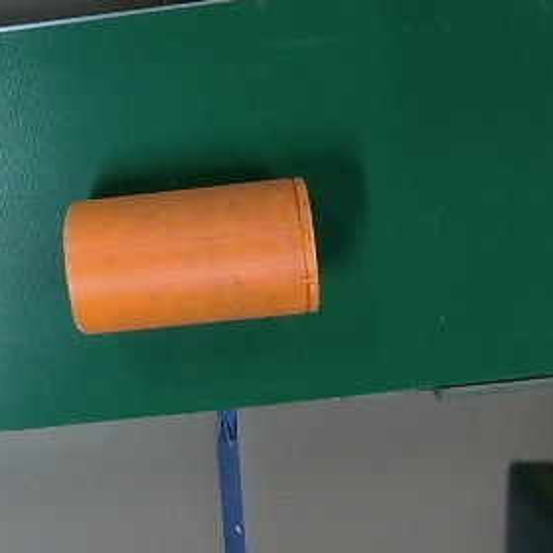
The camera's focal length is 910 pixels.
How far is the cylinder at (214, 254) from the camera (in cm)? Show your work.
Physical size ~ 8.2 cm
Endpoints: (65, 270), (315, 244)
Apparent size = sqrt((315 - 65)**2 + (270 - 244)**2) = 251 px
Depth = focal length * physical size / apparent size = 910 * 8.2 / 251 = 29.7 cm
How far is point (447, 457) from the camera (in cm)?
42.0
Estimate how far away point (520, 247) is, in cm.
32.6
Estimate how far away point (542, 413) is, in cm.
41.4
